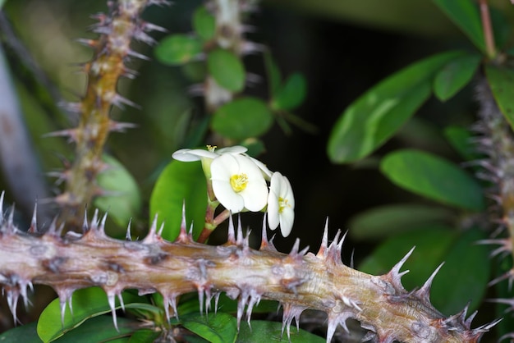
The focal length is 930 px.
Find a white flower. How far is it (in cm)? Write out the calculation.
Location: (206, 153)
Endpoints: (172, 156), (247, 149)
Apparent span = sqrt((247 - 172)^2 + (156 - 149)^2) = 75 px
Actual span ≈ 1.8 cm
Distance from the camera = focal length * actual span / apparent span = 930 * 1.8 / 75 = 22.3 cm
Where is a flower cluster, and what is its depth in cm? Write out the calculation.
Location: (245, 184)
Endpoints: (183, 148), (294, 215)
Apparent span = sqrt((294 - 183)^2 + (215 - 148)^2) = 130 px
Actual span ≈ 3.1 cm
Distance from the camera = focal length * actual span / apparent span = 930 * 3.1 / 130 = 22.2 cm
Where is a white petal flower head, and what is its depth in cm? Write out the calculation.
Location: (281, 204)
Endpoints: (277, 171), (284, 236)
Apparent span = sqrt((284 - 277)^2 + (236 - 171)^2) = 65 px
Actual span ≈ 1.6 cm
Distance from the camera = focal length * actual span / apparent span = 930 * 1.6 / 65 = 22.9 cm
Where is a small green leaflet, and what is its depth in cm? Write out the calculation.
Location: (383, 110)
Endpoints: (329, 156), (457, 51)
Apparent span = sqrt((457 - 329)^2 + (156 - 51)^2) = 166 px
Actual span ≈ 5.5 cm
Distance from the camera = focal length * actual span / apparent span = 930 * 5.5 / 166 = 30.8 cm
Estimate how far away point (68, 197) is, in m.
0.279
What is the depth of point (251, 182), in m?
0.220
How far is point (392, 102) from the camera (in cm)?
30.8
